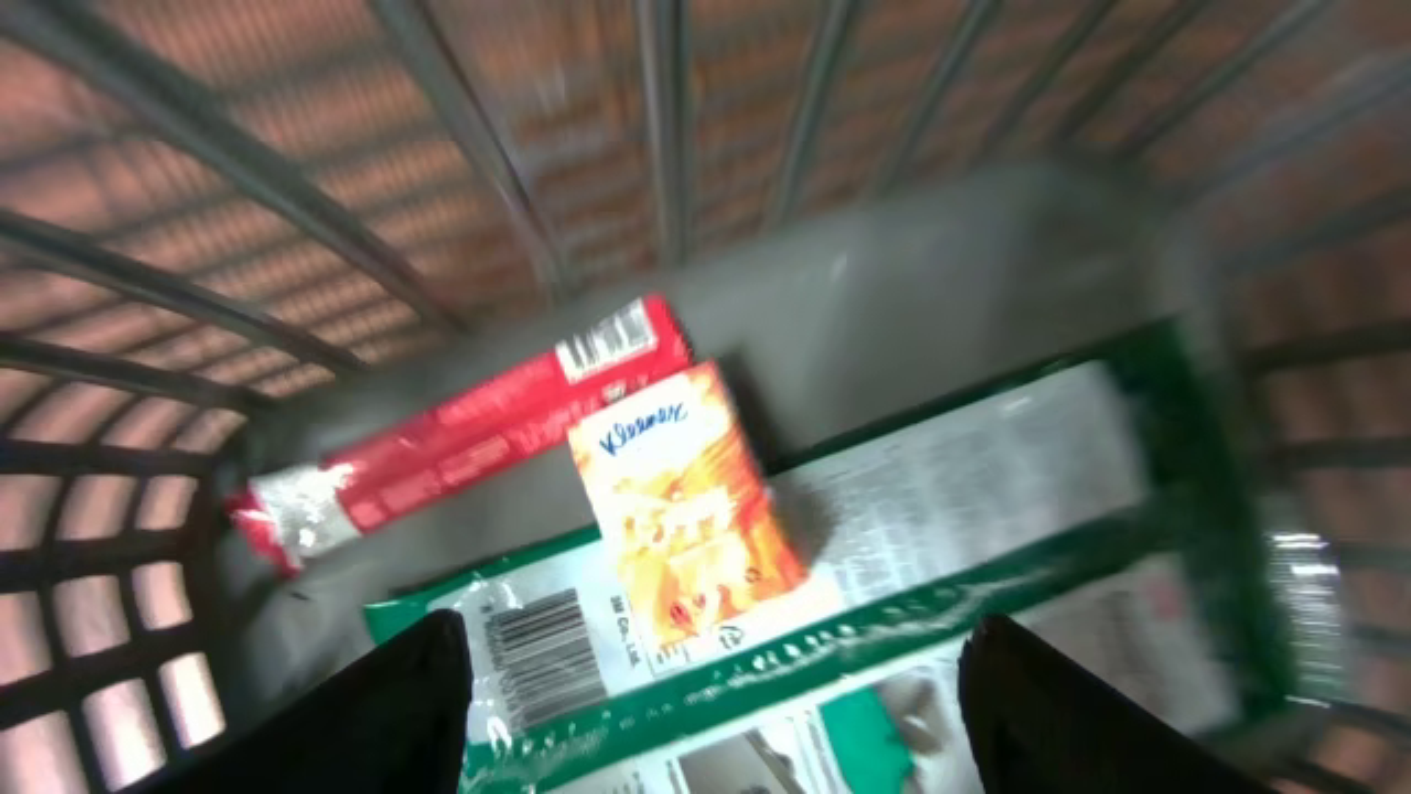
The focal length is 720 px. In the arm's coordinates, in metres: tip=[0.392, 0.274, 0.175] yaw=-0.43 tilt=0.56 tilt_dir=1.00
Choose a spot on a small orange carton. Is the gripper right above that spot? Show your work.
Small orange carton: at (677, 506)
Going straight down, the gripper lands at: (673, 555)
Offset right in the image ≈ 0.001 m
Offset up in the image ≈ 0.014 m
Image right, in the arm's axes = (cos(yaw), sin(yaw)) = (cos(-0.43), sin(-0.43)) = (0.909, -0.417)
Image up, in the arm's axes = (-sin(yaw), cos(yaw)) = (0.417, 0.909)
Move = offset right × image right + offset up × image up = 0.001 × (0.909, -0.417) + 0.014 × (0.417, 0.909) = (0.007, 0.012) m
New position = tip + move = (0.392, 0.274) + (0.007, 0.012) = (0.399, 0.286) m
Length of the move = √(0.007² + 0.012²) = 0.014 m
Lined up (within 0.02 m)? 0.014 < 0.02, so yes
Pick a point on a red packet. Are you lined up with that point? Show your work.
Red packet: at (442, 431)
Going straight down, the gripper lands at: (673, 555)
Offset right in the image ≈ -0.075 m
Offset up in the image ≈ 0.036 m
Image right, in the arm's axes = (cos(yaw), sin(yaw)) = (cos(-0.43), sin(-0.43)) = (0.909, -0.417)
Image up, in the arm's axes = (-sin(yaw), cos(yaw)) = (0.417, 0.909)
Move = offset right × image right + offset up × image up = -0.075 × (0.909, -0.417) + 0.036 × (0.417, 0.909) = (-0.053, 0.064) m
New position = tip + move = (0.392, 0.274) + (-0.053, 0.064) = (0.339, 0.338) m
Length of the move = √((-0.053)² + 0.064²) = 0.083 m
Lined up (within 0.02 m)? 0.083 ≥ 0.02, so no
